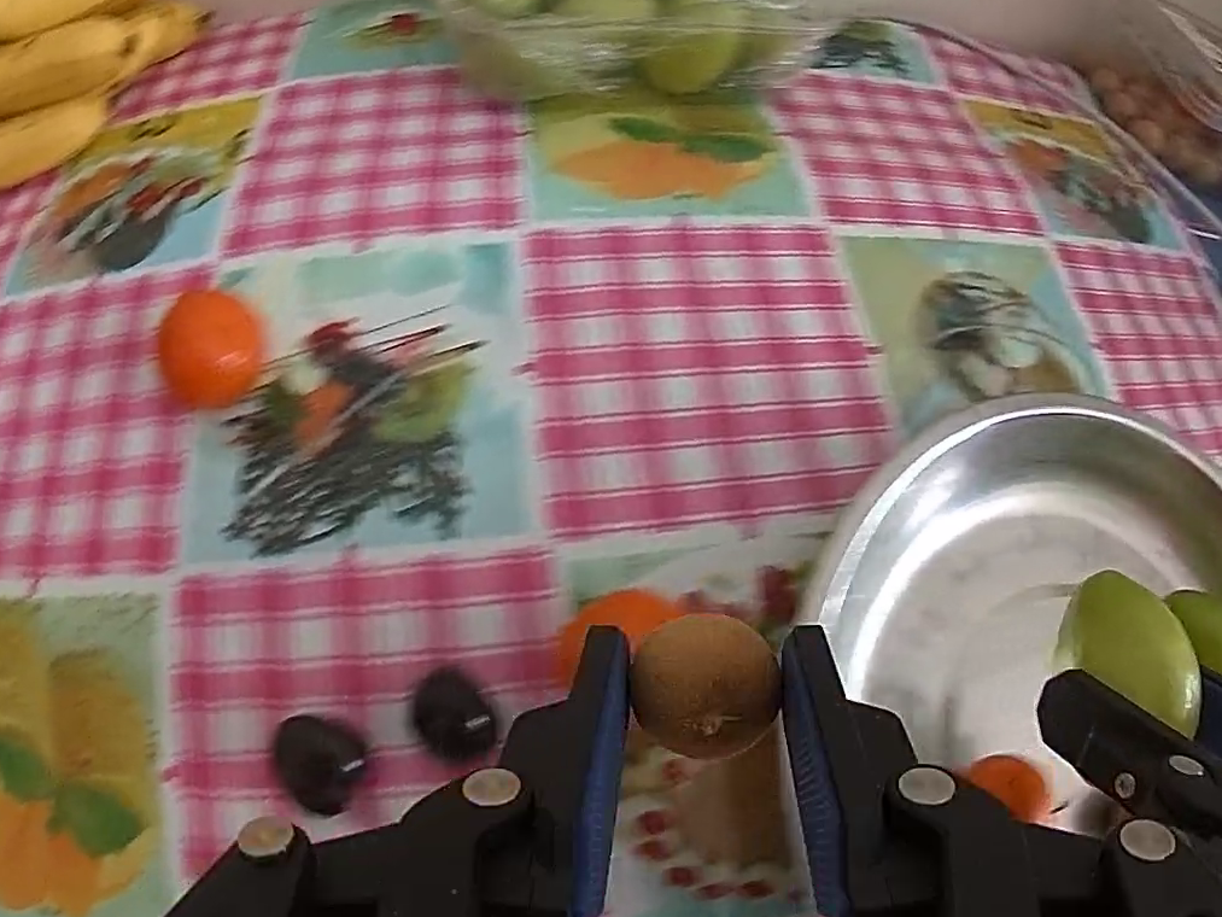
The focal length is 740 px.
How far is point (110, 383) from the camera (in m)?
0.21
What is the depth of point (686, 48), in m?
0.29
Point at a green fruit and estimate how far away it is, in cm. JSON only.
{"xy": [1120, 634], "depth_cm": 14.8}
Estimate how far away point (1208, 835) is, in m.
0.08
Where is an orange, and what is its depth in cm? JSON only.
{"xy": [208, 334], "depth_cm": 19.1}
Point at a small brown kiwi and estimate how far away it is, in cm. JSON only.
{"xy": [703, 688], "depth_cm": 11.2}
